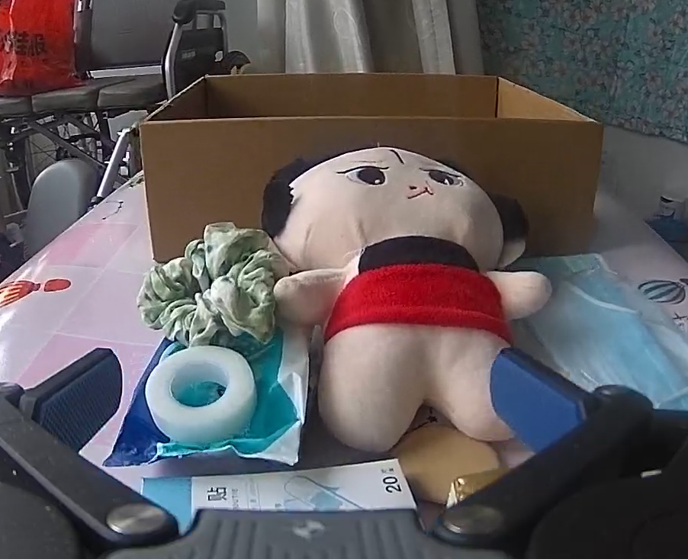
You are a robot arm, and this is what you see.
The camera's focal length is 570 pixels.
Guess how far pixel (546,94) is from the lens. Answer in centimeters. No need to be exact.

169 centimeters.

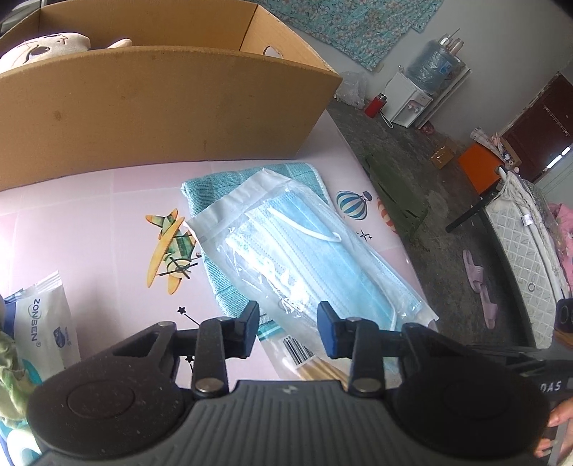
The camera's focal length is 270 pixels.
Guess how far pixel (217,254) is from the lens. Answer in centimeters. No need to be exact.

20 centimeters.

